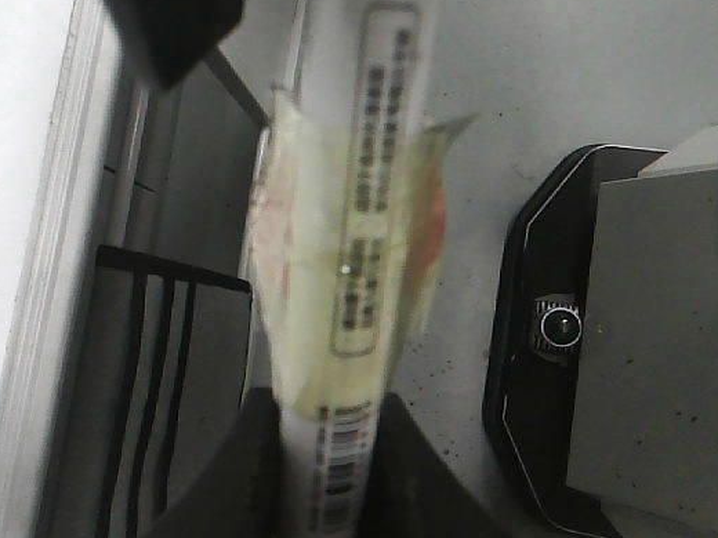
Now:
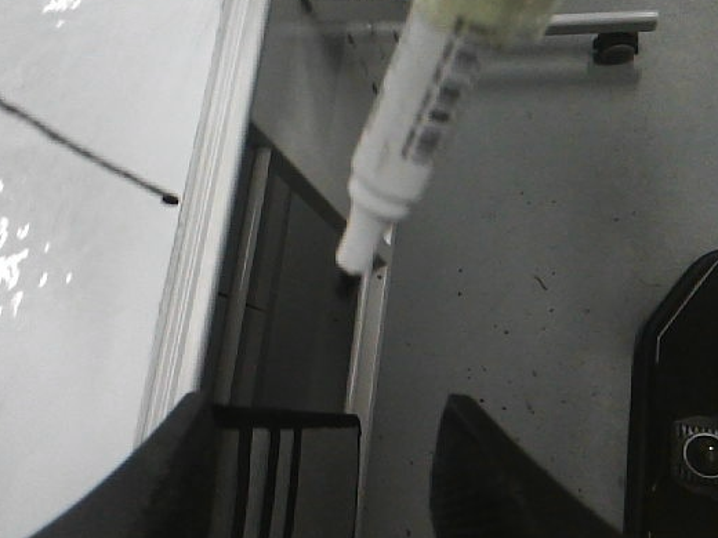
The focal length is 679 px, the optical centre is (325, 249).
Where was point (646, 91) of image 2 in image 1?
out of view
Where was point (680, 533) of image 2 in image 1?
[532, 394]
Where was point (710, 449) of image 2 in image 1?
[564, 321]
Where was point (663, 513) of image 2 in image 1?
[519, 378]
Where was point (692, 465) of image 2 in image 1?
[547, 336]
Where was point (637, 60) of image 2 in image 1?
out of view
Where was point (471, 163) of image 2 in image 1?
hidden
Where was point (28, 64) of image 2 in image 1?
out of view
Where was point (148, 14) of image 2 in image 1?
out of view
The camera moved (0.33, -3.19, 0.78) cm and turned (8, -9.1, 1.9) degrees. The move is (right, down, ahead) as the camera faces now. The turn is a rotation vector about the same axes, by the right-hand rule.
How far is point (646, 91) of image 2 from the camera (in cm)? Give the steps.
Match in image 1: out of view, so can't triangulate
Depth by eye ≈ 107.6 cm
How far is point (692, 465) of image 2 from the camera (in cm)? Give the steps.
Match in image 1: (547, 336)
Lens distortion: small
Corrected for the turn = (547, 336) rotated by (-8, 9.1, -1.9) degrees = (688, 435)
Shift in y = 435 − 465 = -30 px
Pixels from centre = 435 − 249 = 186 px
Depth = (focal length × move down − pixels from centre × move ahead) ÷ shift = (679 × (-3.19) − 186 × 0.78) ÷ (-30) = (-2166.01 − 145.08) ÷ (-30) = -2311.09 ÷ (-30) = 77.0 cm
